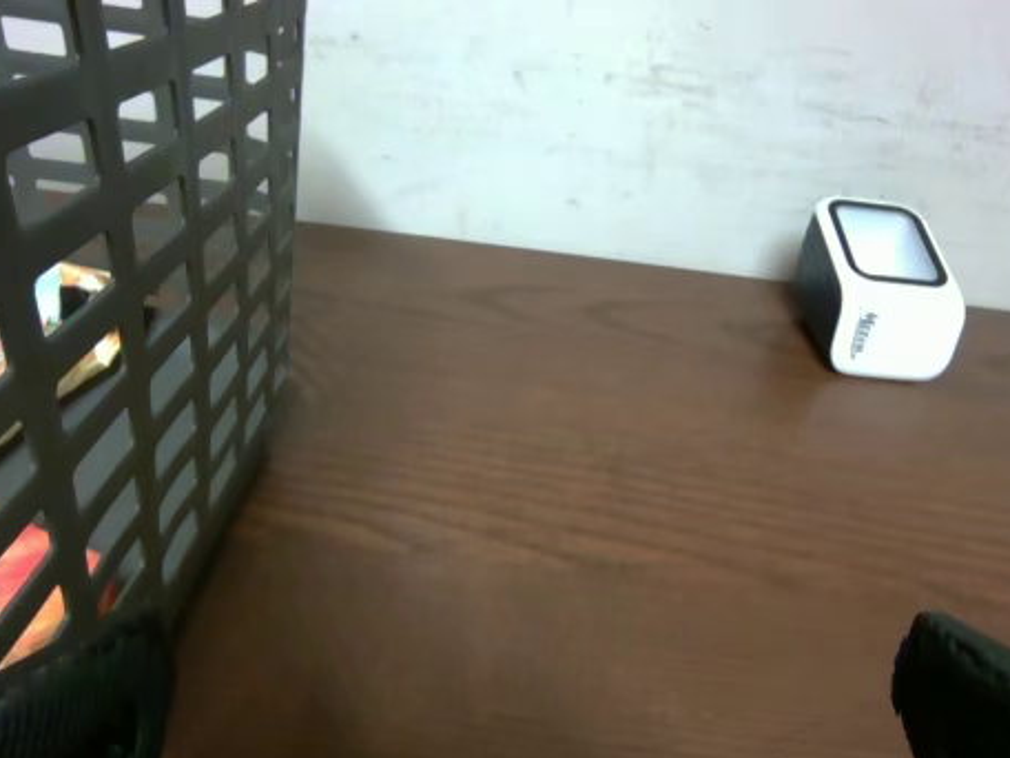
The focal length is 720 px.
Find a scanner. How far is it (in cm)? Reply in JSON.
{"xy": [884, 289], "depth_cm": 46.2}
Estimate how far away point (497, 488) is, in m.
0.35
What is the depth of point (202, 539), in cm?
26.8
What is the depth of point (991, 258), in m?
0.59
